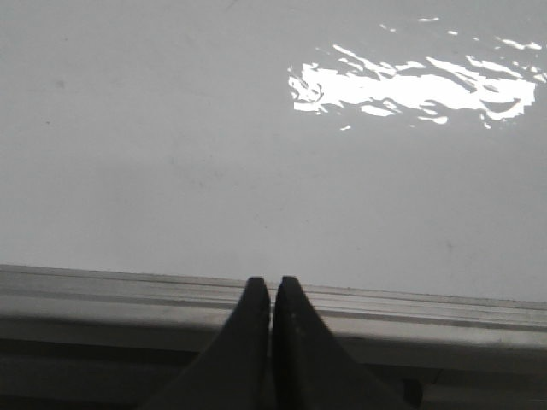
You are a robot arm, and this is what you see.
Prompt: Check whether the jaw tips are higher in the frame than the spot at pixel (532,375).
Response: Yes.

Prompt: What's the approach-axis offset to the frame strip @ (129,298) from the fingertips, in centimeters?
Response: I'd say 2.5 centimeters.

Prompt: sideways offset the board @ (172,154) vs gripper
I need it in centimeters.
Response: It's 4.1 centimeters left.

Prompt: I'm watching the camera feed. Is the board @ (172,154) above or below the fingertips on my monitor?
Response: The board @ (172,154) appears above the fingertips in the image.

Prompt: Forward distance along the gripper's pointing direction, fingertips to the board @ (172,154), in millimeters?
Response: Looks like 71 millimeters.

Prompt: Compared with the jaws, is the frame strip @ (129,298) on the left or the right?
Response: Going by the photo, left.

